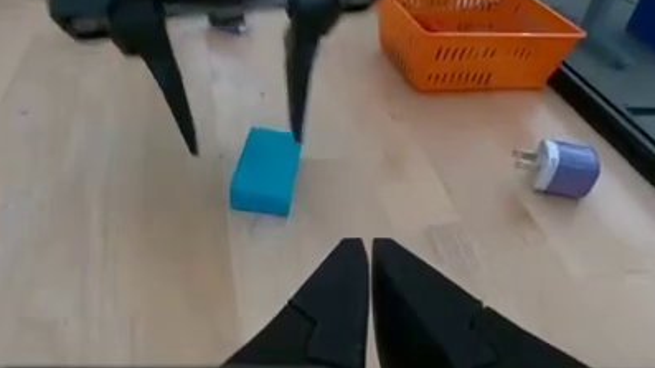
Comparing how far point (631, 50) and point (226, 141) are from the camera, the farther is point (631, 50).
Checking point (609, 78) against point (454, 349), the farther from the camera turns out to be point (609, 78).
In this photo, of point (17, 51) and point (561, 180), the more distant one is point (17, 51).
